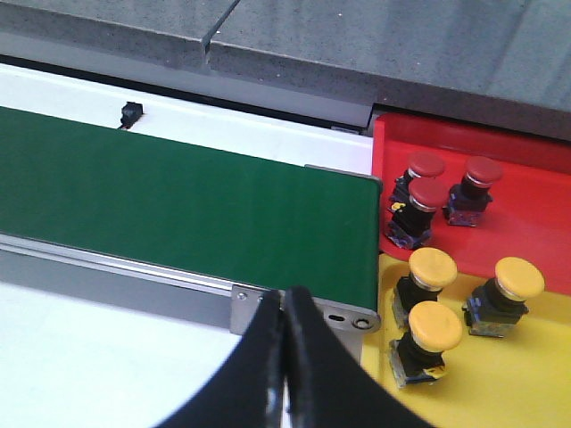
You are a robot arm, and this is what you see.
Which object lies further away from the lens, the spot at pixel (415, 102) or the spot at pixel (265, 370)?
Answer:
The spot at pixel (415, 102).
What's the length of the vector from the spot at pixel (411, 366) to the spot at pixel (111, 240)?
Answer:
0.251 m.
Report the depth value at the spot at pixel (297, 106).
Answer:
0.599 m.
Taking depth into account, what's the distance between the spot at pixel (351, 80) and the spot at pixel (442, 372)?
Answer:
0.352 m.
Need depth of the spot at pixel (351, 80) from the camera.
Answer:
0.543 m.
